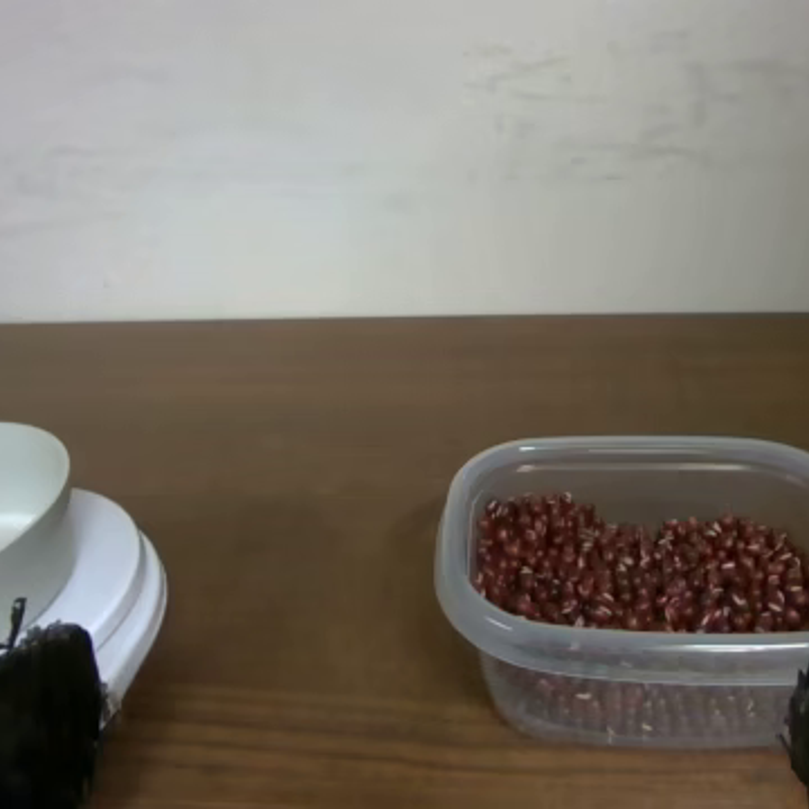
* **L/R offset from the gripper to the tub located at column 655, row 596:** Right by 7.0cm.
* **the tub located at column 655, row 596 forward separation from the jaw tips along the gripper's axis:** 13.7cm.
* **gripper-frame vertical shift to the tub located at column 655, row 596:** Down by 10.0cm.
